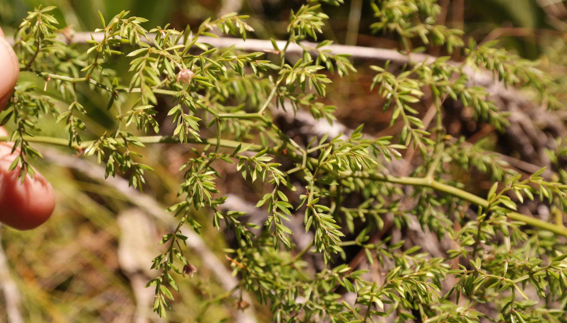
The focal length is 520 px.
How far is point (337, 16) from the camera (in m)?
0.199
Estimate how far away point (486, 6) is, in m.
0.184
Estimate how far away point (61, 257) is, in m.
0.187
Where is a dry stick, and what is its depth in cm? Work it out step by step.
Pixel: (334, 48)
Edge pixels: (8, 40), (524, 99)
Apparent size = √((524 − 8)² + (99 − 40)²) = 519 px
True size ≈ 16.0 cm
Depth = focal length × true size ÷ apparent size = 520 × 16.0 ÷ 519 = 16.0 cm
